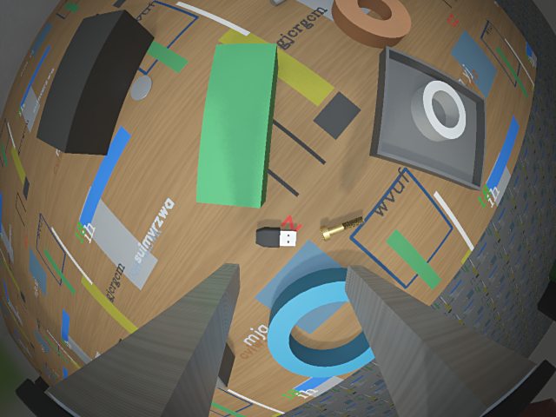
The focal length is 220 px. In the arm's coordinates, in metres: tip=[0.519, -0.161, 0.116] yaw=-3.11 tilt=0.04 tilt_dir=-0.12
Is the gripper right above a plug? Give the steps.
Plug: at (274, 237)
Going straight down, the gripper lands at: (291, 243)
Error right in the picture: about -0.013 m
Error up in the picture: about 0.004 m
Picture right, in the arm's axes = (cos(yaw), sin(yaw)) = (cos(-3.11), sin(-3.11)) = (-1.000, -0.032)
Picture up, in the arm's axes = (-sin(yaw), cos(yaw)) = (0.032, -1.000)
Move = error right * picture right + error up * picture up = -0.013 * (-1.000, -0.032) + 0.004 * (0.032, -1.000) = (0.013, -0.004) m
Goal = tip + move = (0.519, -0.161) + (0.013, -0.004) = (0.532, -0.165) m
Length of the move = sqrt(0.013^2 + (-0.004)^2) = 0.014 m
Lined up (within 0.02 m)? 0.014 < 0.02, so yes
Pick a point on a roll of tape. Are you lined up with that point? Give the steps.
Roll of tape: at (294, 308)
Going straight down, the gripper lands at: (291, 243)
Error right in the picture: about 0.004 m
Error up in the picture: about -0.046 m
Picture right, in the arm's axes = (cos(yaw), sin(yaw)) = (cos(-3.11), sin(-3.11)) = (-1.000, -0.032)
Picture up, in the arm's axes = (-sin(yaw), cos(yaw)) = (0.032, -1.000)
Move = error right * picture right + error up * picture up = 0.004 * (-1.000, -0.032) + (-0.046) * (0.032, -1.000) = (-0.005, 0.046) m
Goal = tip + move = (0.519, -0.161) + (-0.005, 0.046) = (0.514, -0.115) m
Length of the move = sqrt((-0.005)^2 + 0.046^2) = 0.046 m
Lined up (within 0.02 m)? 0.046 >= 0.02, so no
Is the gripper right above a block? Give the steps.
Block: at (238, 125)
Going straight down, the gripper lands at: (291, 243)
Error right in the picture: about -0.036 m
Error up in the picture: about 0.077 m
Picture right, in the arm's axes = (cos(yaw), sin(yaw)) = (cos(-3.11), sin(-3.11)) = (-1.000, -0.032)
Picture up, in the arm's axes = (-sin(yaw), cos(yaw)) = (0.032, -1.000)
Move = error right * picture right + error up * picture up = -0.036 * (-1.000, -0.032) + 0.077 * (0.032, -1.000) = (0.038, -0.076) m
Goal = tip + move = (0.519, -0.161) + (0.038, -0.076) = (0.557, -0.237) m
Length of the move = sqrt(0.038^2 + (-0.076)^2) = 0.085 m
Lined up (within 0.02 m)? 0.085 >= 0.02, so no
